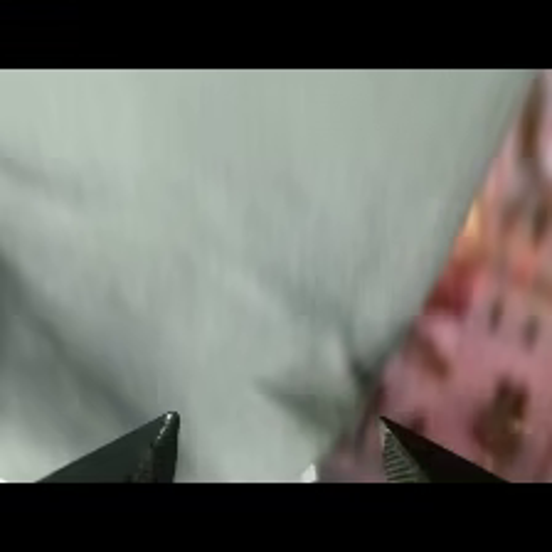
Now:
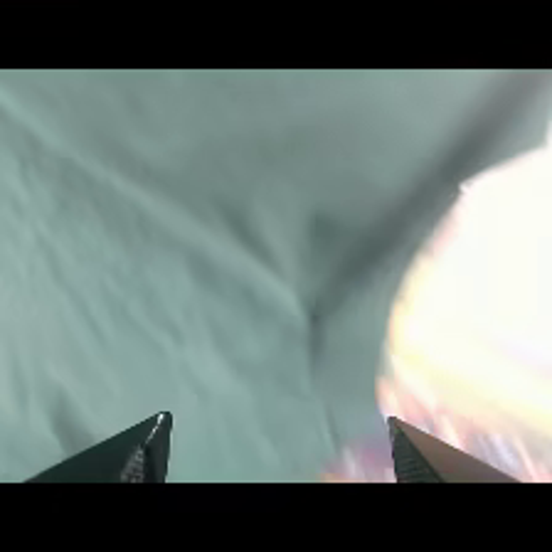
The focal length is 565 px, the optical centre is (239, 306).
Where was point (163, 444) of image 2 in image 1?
on the gripper
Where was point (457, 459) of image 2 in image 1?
on the gripper
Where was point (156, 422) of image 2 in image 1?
on the gripper
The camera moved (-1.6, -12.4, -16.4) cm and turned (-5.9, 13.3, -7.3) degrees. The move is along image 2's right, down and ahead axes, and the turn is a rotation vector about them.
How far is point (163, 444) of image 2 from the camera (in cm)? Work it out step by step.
Match in image 1: it moves with the camera, so can't triangulate
Depth ≈ 18.7 cm
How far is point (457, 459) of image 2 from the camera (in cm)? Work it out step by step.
Match in image 1: it moves with the camera, so can't triangulate
Depth ≈ 15.0 cm
